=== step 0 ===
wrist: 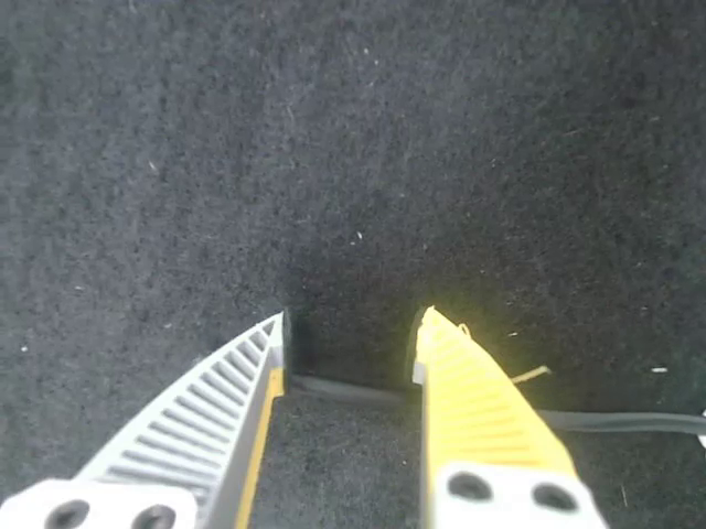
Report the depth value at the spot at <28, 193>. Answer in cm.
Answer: It's roughly 11.5 centimeters from the lens.
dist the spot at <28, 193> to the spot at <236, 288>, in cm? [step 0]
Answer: Around 5.2 centimeters.
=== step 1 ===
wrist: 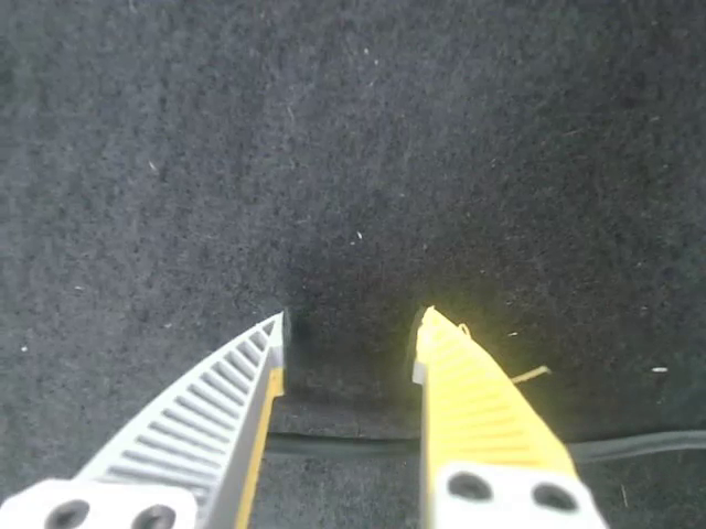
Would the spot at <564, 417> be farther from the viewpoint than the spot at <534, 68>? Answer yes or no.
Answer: yes
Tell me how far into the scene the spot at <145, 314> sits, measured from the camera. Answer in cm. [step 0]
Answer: I'd say 12.3 centimeters.
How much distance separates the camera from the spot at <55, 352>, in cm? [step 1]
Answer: I'd say 12.5 centimeters.
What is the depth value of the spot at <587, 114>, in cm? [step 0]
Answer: It's roughly 11.4 centimeters from the lens.
